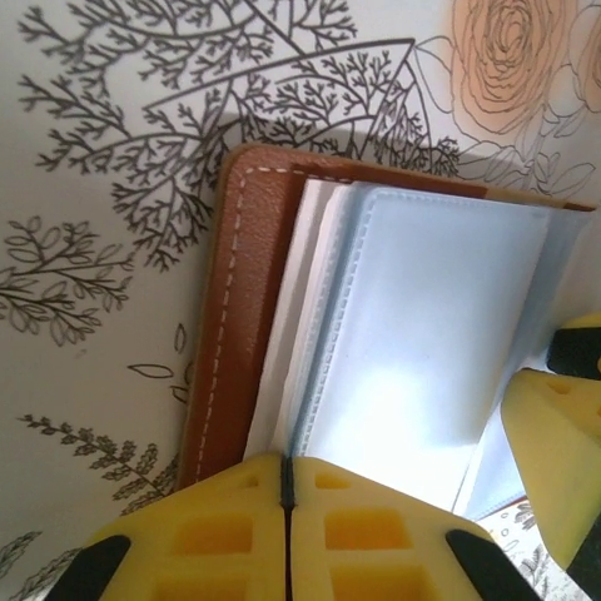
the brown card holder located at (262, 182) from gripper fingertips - 6 cm
